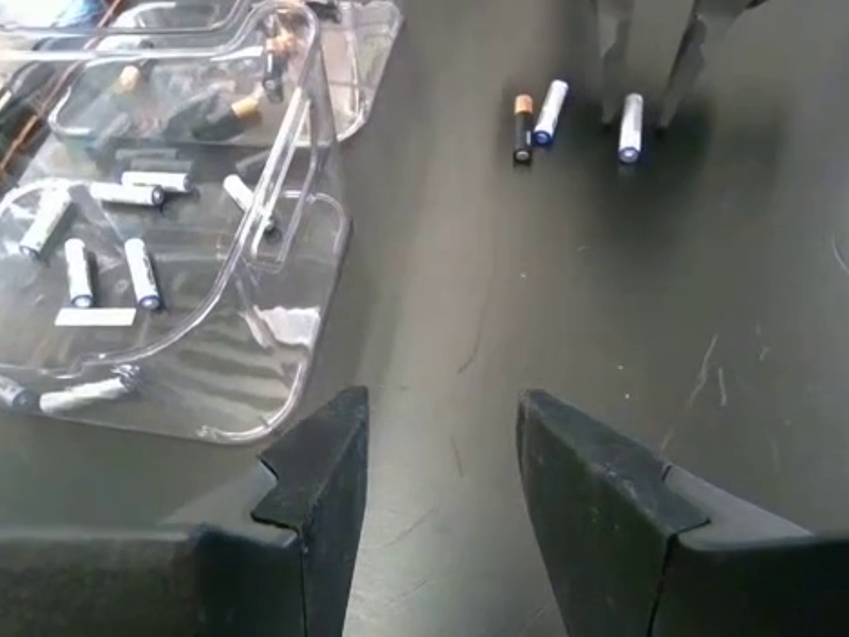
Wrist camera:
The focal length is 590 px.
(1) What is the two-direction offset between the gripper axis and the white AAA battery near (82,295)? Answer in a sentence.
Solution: Move 17.2 cm left and 3.8 cm down.
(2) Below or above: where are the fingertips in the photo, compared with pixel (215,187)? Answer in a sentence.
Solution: In the photo, the fingertips are below pixel (215,187).
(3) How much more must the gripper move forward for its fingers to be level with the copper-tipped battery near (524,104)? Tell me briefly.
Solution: Estimated 25.0 cm.
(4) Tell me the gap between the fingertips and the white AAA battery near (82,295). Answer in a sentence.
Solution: That's about 26.1 cm.
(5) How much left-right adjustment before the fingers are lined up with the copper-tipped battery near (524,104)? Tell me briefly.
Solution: 6.3 cm right or so.
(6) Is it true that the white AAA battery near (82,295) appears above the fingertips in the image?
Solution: Yes.
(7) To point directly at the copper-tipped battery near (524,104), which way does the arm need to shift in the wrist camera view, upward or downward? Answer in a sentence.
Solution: The gripper should go up.
